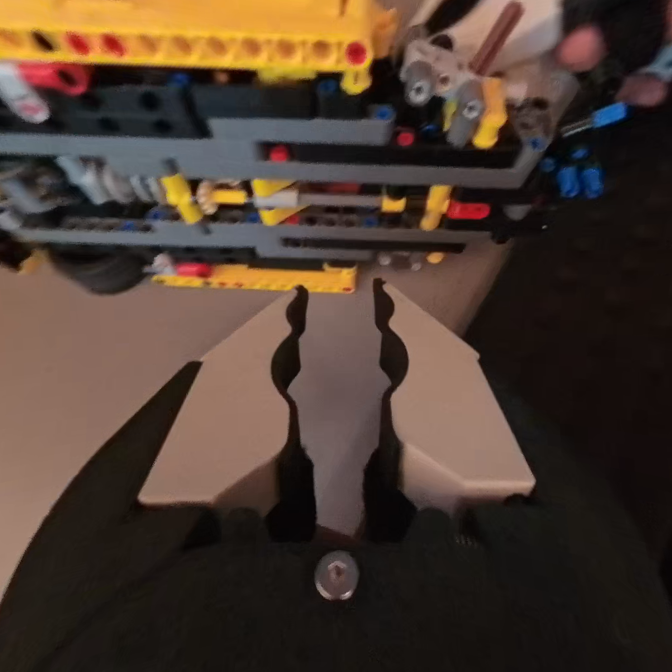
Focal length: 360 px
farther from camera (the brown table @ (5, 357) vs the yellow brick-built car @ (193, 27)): brown table
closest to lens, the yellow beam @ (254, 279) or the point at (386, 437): point at (386, 437)
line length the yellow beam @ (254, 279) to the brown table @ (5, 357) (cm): 12.8
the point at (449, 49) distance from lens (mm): 132
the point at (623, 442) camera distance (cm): 14.5
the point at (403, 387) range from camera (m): 0.086
